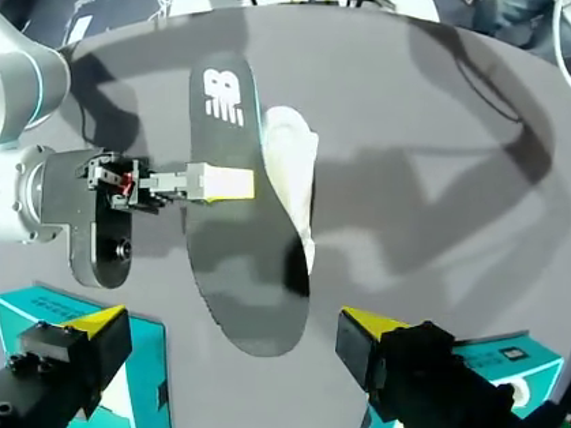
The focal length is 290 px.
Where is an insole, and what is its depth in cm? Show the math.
Pixel: (248, 263)
Edge pixels: (185, 223), (277, 196)
Size in the image = √((277 - 185)² + (223 - 196)²) = 96 px
Physical size ≈ 7.4 cm
Depth = focal length · physical size / size in the image = 290 · 7.4 / 96 = 22.4 cm
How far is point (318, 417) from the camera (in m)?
0.43
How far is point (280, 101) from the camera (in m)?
0.45
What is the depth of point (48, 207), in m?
0.20
